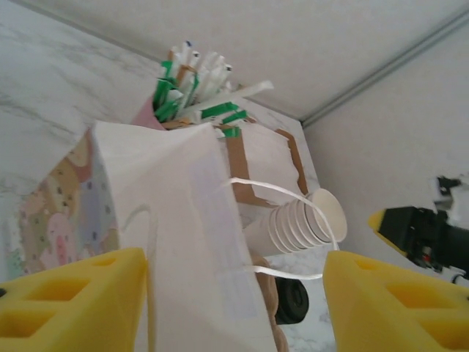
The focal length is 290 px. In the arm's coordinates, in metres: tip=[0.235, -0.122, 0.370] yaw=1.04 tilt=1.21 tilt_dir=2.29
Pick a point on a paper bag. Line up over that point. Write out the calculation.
Paper bag: at (183, 220)
Going straight down, the gripper lands at: (35, 330)
Error right in the picture ≈ 0.041 m
Error up in the picture ≈ 0.068 m
Picture right, in the arm's axes = (cos(yaw), sin(yaw)) = (cos(1.04), sin(1.04)) = (0.506, 0.862)
Picture up, in the arm's axes = (-sin(yaw), cos(yaw)) = (-0.862, 0.506)
Move = error right * picture right + error up * picture up = 0.041 * (0.506, 0.862) + 0.068 * (-0.862, 0.506) = (-0.038, 0.070) m
New position = tip + move = (0.235, -0.122) + (-0.038, 0.070) = (0.197, -0.052) m
Distance to move = sqrt((-0.038)^2 + 0.070^2) = 0.080 m
Lined up before the move (within 0.02 m)? 0.080 >= 0.02, so no
